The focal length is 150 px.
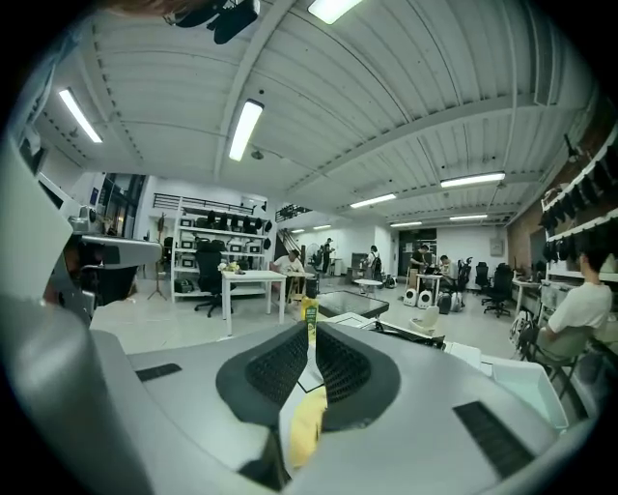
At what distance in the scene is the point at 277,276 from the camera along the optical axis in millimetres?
2027

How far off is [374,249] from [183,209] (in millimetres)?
5254

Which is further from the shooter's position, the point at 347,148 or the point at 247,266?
the point at 247,266

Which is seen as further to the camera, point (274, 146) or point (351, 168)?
point (351, 168)

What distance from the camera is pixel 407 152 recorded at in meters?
2.041

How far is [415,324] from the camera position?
1.309 m

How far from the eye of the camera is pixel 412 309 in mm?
2832

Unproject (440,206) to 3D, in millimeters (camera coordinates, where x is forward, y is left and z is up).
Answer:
(3795, -4221, 1442)

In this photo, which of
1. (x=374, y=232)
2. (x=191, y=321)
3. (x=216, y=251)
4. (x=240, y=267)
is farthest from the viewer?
(x=374, y=232)

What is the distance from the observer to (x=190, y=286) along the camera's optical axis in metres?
2.436

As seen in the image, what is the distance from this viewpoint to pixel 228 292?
5.308ft

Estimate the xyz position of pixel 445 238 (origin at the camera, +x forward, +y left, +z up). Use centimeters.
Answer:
(449.6, -514.9, 45.7)

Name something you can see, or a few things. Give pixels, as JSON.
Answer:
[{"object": "cloth", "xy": [310, 425]}]

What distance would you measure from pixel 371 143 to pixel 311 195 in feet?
8.903

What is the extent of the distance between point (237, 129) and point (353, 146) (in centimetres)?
186.1

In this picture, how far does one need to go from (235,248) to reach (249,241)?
54.9 cm

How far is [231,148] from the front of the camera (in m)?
1.763

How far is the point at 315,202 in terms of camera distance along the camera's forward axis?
483.7 cm
